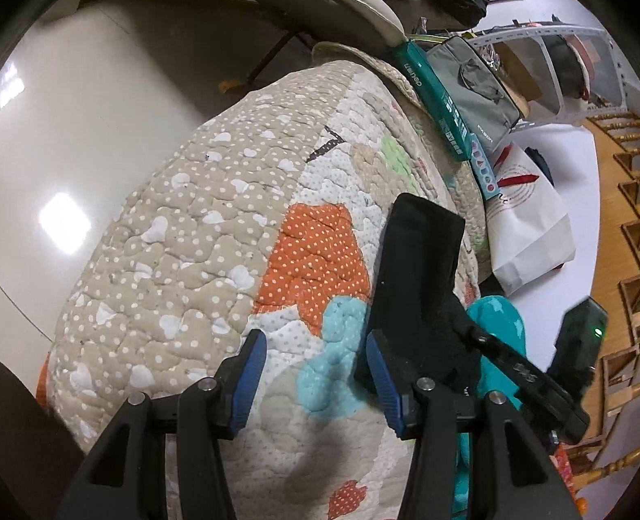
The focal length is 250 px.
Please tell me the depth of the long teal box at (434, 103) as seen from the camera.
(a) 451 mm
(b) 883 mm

a

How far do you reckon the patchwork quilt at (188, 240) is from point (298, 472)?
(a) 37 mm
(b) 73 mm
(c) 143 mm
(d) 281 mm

c

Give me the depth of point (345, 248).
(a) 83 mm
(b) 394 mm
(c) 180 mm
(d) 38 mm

c

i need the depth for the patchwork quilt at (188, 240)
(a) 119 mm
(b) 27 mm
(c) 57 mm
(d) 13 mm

a

